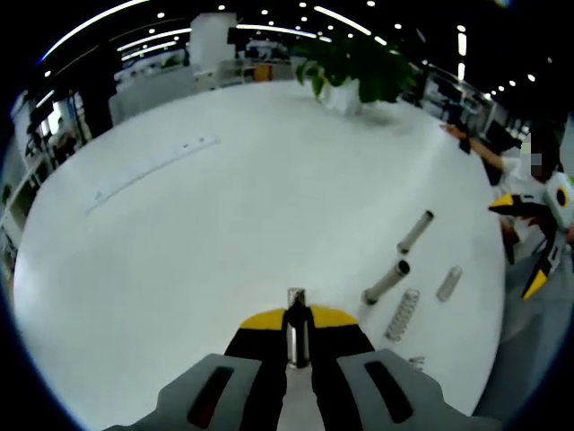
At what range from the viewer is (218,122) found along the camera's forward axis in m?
0.385

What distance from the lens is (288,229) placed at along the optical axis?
19.6 cm

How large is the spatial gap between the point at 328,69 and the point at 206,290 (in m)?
0.568

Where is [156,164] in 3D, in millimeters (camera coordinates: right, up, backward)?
(-236, 96, -260)

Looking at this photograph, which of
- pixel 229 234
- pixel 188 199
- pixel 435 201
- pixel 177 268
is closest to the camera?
pixel 177 268

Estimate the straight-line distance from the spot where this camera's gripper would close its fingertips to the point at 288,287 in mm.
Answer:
39

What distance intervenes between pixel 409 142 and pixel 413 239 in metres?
0.412

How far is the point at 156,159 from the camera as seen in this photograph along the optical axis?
27.3 centimetres

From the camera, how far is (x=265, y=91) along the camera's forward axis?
664mm

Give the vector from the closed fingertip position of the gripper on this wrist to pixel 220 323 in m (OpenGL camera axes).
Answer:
(-0.061, -0.023, -0.011)

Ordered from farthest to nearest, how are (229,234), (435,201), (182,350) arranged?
(435,201) → (229,234) → (182,350)

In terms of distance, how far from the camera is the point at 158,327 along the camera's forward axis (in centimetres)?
11.2

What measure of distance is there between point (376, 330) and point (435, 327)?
7.3 centimetres

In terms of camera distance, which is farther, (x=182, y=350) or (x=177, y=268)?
(x=177, y=268)

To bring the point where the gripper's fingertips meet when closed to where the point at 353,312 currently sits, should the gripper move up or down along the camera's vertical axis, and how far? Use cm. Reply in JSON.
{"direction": "down", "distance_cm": 2.0}

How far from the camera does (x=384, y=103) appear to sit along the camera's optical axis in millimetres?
817

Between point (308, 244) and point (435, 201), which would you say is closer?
point (308, 244)

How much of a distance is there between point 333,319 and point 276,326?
0.030 metres

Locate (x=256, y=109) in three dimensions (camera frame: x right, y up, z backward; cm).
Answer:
(-10.2, 31.1, -46.4)

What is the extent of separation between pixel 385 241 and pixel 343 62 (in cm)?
47.1

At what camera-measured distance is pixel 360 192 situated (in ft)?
0.812

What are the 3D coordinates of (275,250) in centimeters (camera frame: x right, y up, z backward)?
(-1.6, -2.8, -17.8)

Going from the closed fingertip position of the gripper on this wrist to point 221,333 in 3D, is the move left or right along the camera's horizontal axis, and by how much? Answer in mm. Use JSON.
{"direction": "left", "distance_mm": 59}

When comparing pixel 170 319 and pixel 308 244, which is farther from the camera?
pixel 308 244

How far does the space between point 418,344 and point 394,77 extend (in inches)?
23.44

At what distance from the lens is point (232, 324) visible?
0.419ft

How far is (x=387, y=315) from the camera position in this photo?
139 mm
